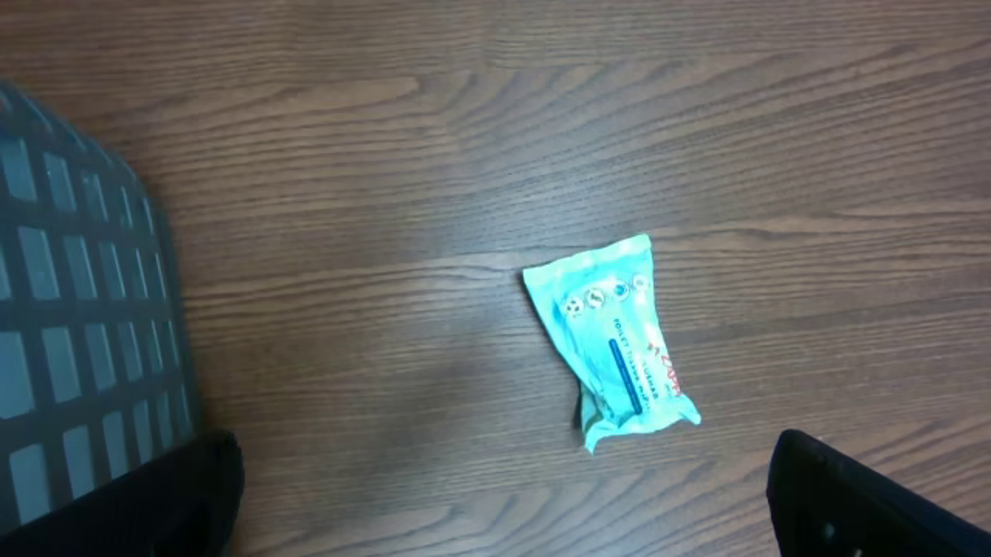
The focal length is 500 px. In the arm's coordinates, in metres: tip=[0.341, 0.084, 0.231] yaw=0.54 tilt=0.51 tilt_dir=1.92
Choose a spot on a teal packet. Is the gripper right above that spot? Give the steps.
Teal packet: pixel (590, 288)
Where the gripper would land: (456, 347)
Error right in the image ≈ 0.085 m
Error up in the image ≈ 0.040 m
Image right, in the arm's axes = (cos(yaw), sin(yaw)) = (cos(0.54), sin(0.54)) = (0.858, 0.514)
Image up, in the arm's axes = (-sin(yaw), cos(yaw)) = (-0.514, 0.858)
Move = error right × image right + error up × image up = 0.085 × (0.858, 0.514) + 0.040 × (-0.514, 0.858) = (0.052, 0.078) m
Target = tip + move = (0.341, 0.084) + (0.052, 0.078) = (0.393, 0.162) m
Length of the move = √(0.052² + 0.078²) = 0.094 m
Lined up (within 0.02 m)? 0.094 ≥ 0.02, so no
